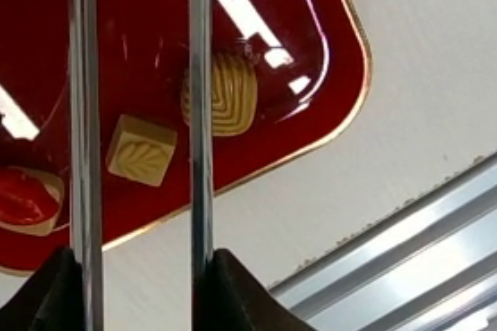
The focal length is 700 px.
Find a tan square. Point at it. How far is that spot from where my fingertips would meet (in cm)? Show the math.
Where the fingertips would meet: pixel (141, 267), depth ~ 14.9 cm
Tan square: pixel (142, 151), depth ~ 26.4 cm
Forward = object depth - fingertip depth = 26.4 - 14.9 = 11.5 cm
Right of the fingertips ~ -0.2 cm
Down from the fingertips ~ -2.9 cm
Distance = sqrt(forward**2 + right**2 + down**2) = sqrt(11.5**2 + (-0.2)**2 + (-2.9)**2) = 11.9 cm
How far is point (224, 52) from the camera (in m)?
0.258
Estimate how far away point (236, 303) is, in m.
0.112
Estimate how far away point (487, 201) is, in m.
0.292
